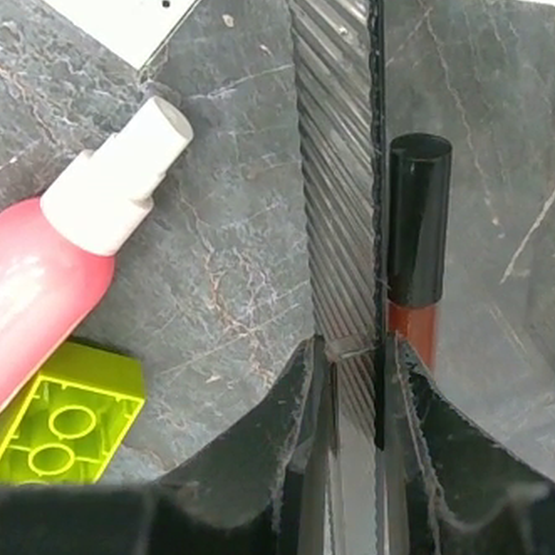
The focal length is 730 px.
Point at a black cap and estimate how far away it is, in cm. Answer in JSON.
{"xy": [420, 153], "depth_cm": 14.3}
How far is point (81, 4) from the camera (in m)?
0.172
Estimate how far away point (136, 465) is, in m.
0.260
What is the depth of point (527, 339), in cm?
29.4
